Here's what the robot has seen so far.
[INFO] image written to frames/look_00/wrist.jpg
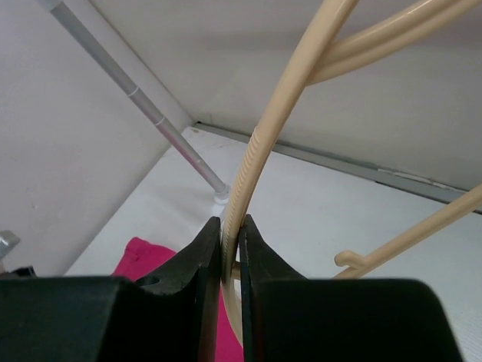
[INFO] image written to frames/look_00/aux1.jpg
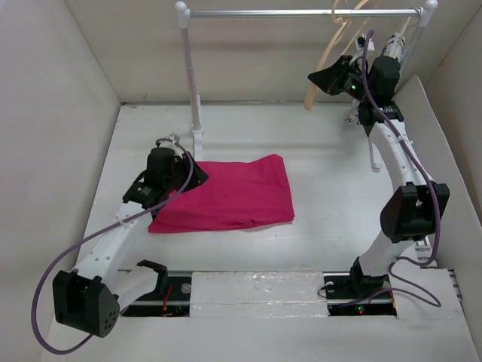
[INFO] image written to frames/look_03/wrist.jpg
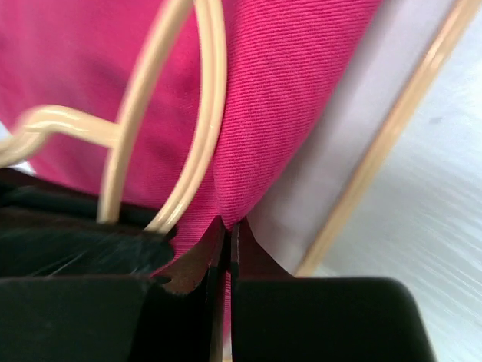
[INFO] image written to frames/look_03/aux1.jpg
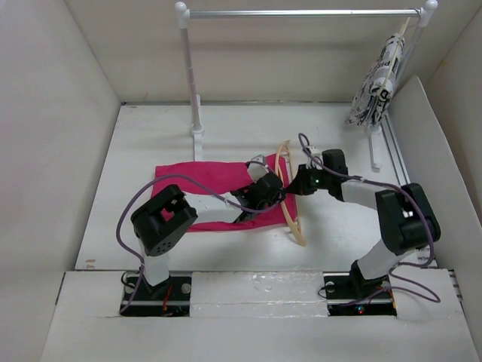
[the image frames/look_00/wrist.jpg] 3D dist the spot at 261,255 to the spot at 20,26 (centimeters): 80.4
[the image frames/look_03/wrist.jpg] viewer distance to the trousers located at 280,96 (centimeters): 11.5
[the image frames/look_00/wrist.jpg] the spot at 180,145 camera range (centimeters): 52.8
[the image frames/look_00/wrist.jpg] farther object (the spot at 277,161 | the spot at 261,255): spot at 277,161
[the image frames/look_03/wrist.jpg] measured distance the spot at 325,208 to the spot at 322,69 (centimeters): 7.0
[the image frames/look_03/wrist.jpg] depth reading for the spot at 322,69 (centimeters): 11.5
